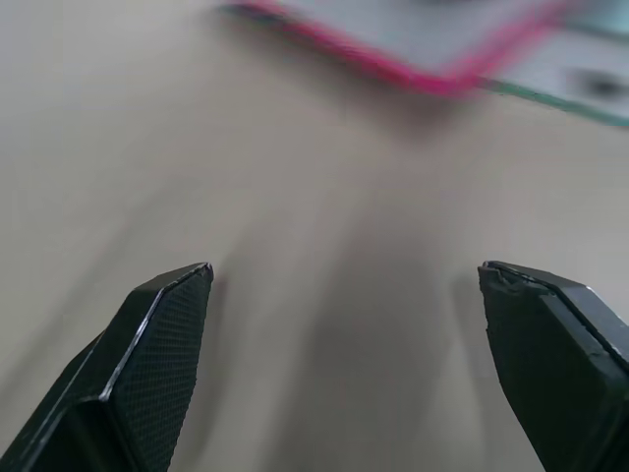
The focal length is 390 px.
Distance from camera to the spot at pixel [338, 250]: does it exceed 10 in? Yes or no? no
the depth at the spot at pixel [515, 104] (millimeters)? 149 mm.
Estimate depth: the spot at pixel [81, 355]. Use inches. 2.5 in, roughly.
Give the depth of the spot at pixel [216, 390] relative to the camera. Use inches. It's roughly 3.9 in from the lens.
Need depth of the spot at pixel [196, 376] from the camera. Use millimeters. Depth: 101 mm.
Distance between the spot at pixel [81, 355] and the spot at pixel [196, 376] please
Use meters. Somewhere around 0.043 m.
